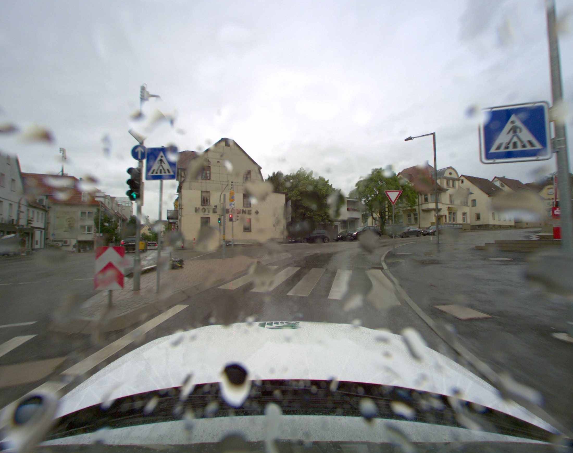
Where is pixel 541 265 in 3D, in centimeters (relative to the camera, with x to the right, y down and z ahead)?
(791, 119, 824)

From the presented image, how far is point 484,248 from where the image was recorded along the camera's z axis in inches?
524

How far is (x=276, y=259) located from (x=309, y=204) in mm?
24208

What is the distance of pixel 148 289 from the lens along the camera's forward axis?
4538 mm

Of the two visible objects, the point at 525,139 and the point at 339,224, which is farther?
the point at 339,224

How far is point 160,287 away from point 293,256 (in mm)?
8878

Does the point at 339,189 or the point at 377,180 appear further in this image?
the point at 377,180

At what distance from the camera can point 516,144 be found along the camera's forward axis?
3776 millimetres

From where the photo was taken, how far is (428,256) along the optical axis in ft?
38.0

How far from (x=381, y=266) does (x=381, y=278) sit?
2.15 meters

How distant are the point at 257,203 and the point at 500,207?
5536 centimetres

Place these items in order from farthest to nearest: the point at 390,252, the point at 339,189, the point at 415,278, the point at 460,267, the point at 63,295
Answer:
the point at 339,189
the point at 390,252
the point at 460,267
the point at 415,278
the point at 63,295

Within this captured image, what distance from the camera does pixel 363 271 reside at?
885 centimetres

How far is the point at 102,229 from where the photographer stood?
46107 millimetres

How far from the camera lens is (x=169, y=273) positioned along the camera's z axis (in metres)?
5.20

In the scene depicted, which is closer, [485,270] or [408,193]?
[485,270]

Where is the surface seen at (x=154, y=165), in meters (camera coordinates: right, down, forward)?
(-2.97, -1.36, 5.51)

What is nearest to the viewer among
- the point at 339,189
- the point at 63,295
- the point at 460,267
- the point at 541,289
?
the point at 63,295

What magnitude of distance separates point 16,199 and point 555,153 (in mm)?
40352

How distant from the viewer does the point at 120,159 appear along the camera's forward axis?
17.1ft

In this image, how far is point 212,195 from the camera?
1162 inches

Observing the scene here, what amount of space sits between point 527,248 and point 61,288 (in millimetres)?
16298

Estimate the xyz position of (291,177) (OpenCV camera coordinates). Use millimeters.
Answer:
(529, -7062, 36596)
